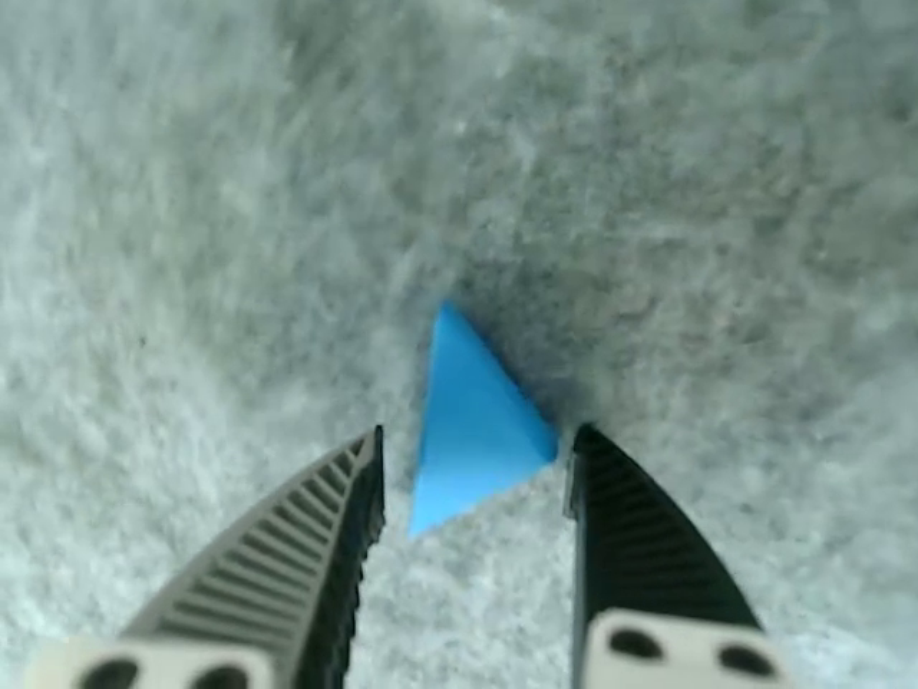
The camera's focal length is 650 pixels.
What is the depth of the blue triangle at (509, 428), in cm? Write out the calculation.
Physical span ≈ 2.4 cm
Opposite edges: (425, 418), (555, 434)
Span in the image = √((555 - 425)² + (434 - 418)²) = 131 px
Depth = focal length · physical span / span in the image = 650 · 2.4 / 131 = 11.9 cm
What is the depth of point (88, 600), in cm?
14.6
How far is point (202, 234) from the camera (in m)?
0.115
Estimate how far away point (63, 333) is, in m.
0.127
